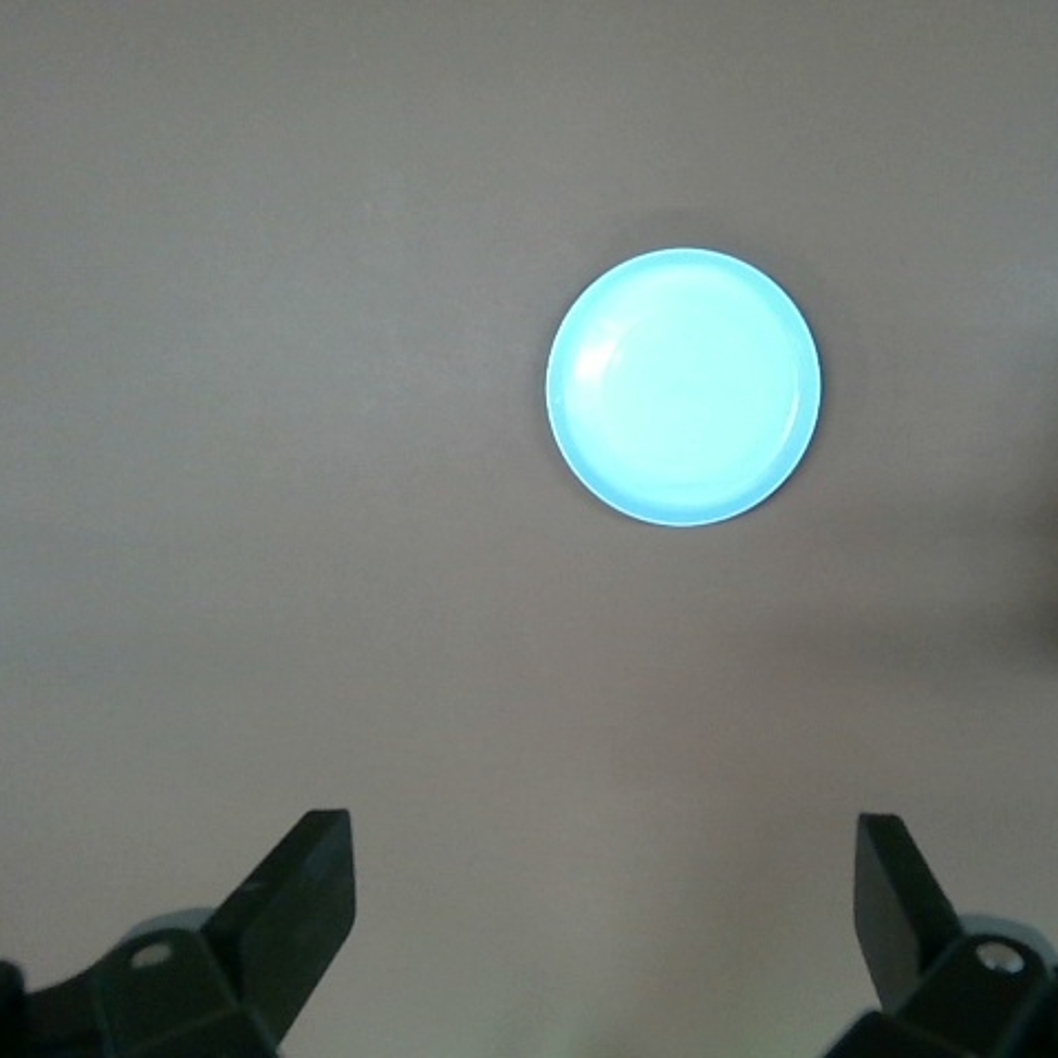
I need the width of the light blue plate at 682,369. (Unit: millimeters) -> About 184 millimeters.
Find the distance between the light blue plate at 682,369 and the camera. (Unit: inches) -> It's roughly 23.1 inches from the lens.
